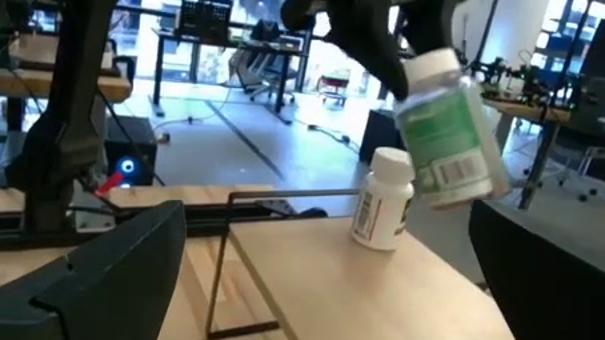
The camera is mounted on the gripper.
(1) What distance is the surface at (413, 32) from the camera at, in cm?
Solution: 37.0
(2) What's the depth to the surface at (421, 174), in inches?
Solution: 12.6
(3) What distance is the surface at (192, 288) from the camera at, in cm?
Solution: 55.8
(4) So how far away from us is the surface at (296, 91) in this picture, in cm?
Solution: 516.0
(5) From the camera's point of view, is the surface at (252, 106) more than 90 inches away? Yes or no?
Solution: yes
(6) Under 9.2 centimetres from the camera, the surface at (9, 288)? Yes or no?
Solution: yes
